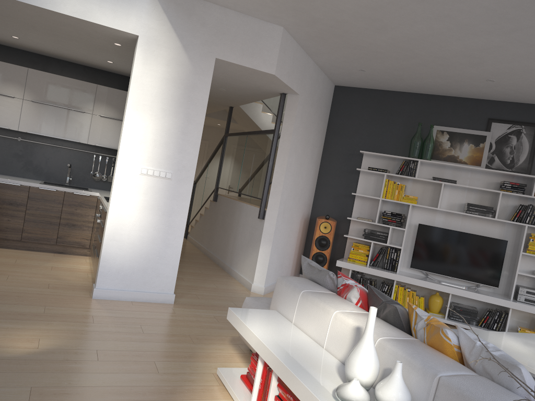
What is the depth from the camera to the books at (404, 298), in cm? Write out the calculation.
Opposite edges: (405, 288), (403, 306)
Actual span across the view ≈ 24.6 cm
Span in pixels = √((405 - 403)² + (306 - 288)²) = 18 px
Focal length ≈ 460 px
Distance from the camera = focal length × actual span / span in pixels = 460 × 24.6 / 18 = 628.7 cm
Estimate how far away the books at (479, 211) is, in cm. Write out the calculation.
Opposite edges: (464, 207), (495, 212)
Actual span across the view ≈ 40.2 cm
Span in pixels = √((495 - 464)² + (212 - 207)²) = 31 px
Distance from the camera = focal length × actual span / span in pixels = 460 × 40.2 / 31 = 596.5 cm
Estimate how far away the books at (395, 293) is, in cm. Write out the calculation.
Opposite edges: (397, 284), (394, 299)
Actual span across the view ≈ 21.0 cm
Span in pixels = √((397 - 394)² + (299 - 284)²) = 15 px
Distance from the camera = focal length × actual span / span in pixels = 460 × 21.0 / 15 = 644.0 cm
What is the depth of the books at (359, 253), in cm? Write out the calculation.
Opposite edges: (350, 251), (368, 255)
Actual span across the view ≈ 26.6 cm
Span in pixels = √((368 - 350)² + (255 - 251)²) = 18 px
Distance from the camera = focal length × actual span / span in pixels = 460 × 26.6 / 18 = 679.8 cm
